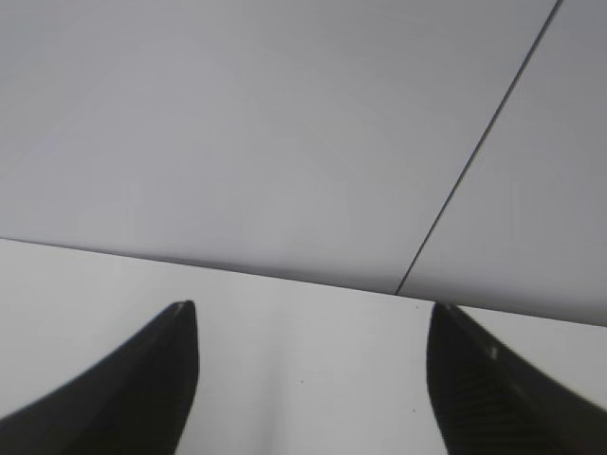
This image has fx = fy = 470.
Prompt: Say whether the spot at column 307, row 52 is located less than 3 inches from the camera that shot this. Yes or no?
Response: no

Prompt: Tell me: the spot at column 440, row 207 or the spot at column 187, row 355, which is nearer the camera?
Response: the spot at column 187, row 355

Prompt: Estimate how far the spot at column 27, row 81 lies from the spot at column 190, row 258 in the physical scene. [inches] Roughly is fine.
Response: approx. 6 inches

